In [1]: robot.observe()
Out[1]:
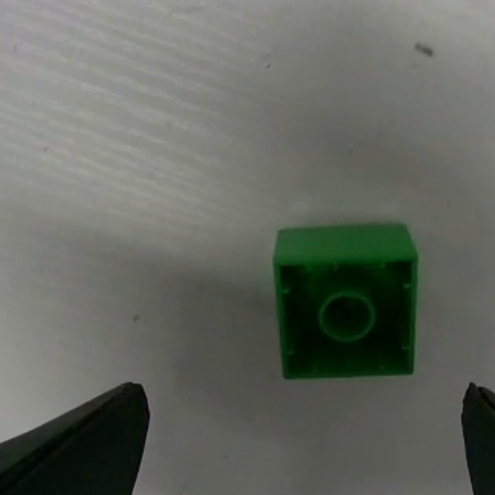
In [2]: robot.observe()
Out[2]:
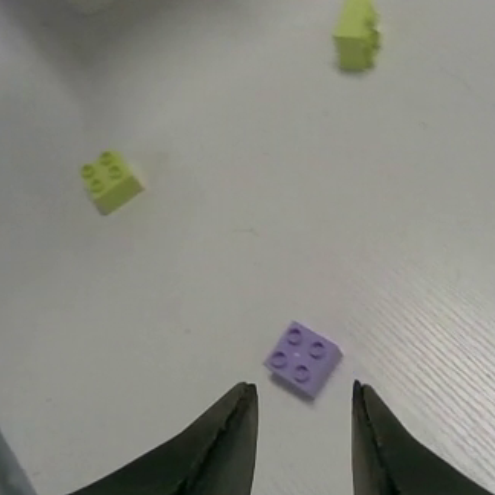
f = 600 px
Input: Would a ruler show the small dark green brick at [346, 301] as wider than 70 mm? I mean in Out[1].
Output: nope
